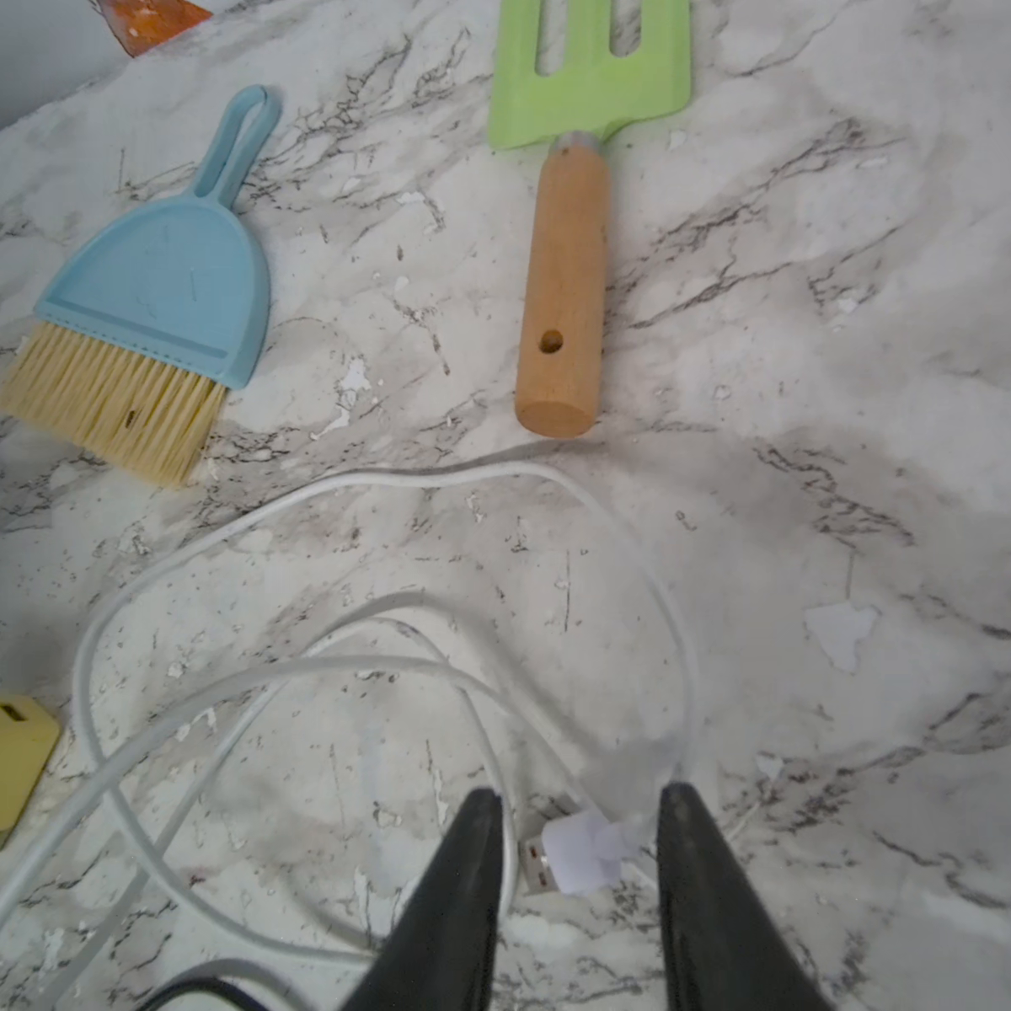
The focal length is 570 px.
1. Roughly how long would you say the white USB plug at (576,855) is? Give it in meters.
About 0.027 meters, I think.
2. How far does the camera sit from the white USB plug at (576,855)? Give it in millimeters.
Depth: 133 millimeters.
